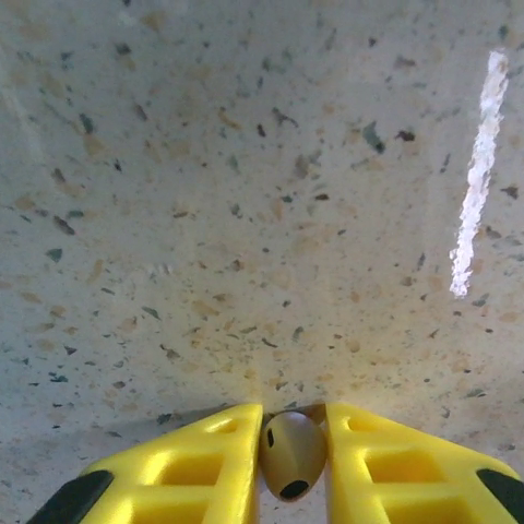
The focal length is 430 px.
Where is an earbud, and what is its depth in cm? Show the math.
Pixel: (292, 455)
Endpoints: (293, 411), (293, 501)
Size in pixels = 501 - 411 = 90 px
Real size: about 1.6 cm
Distance = focal length * real size / size in pixels = 430 * 1.6 / 90 = 7.6 cm
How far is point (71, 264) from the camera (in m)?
0.07
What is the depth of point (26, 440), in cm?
9.5
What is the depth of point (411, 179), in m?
0.06
